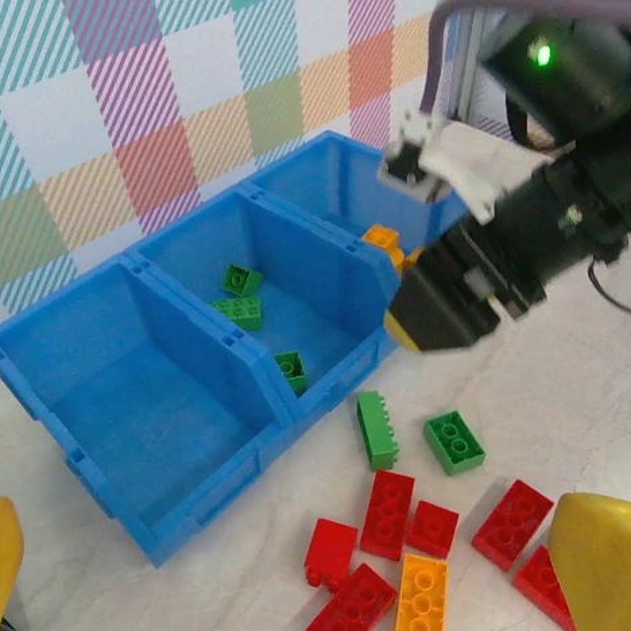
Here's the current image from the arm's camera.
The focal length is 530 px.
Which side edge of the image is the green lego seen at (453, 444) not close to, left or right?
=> Left.
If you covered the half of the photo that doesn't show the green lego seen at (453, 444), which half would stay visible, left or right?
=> Right.
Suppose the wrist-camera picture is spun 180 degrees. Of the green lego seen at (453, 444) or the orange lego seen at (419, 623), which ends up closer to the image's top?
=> The orange lego.
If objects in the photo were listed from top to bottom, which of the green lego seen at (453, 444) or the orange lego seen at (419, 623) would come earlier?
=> The green lego.
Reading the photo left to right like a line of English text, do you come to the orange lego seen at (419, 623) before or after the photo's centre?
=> After.
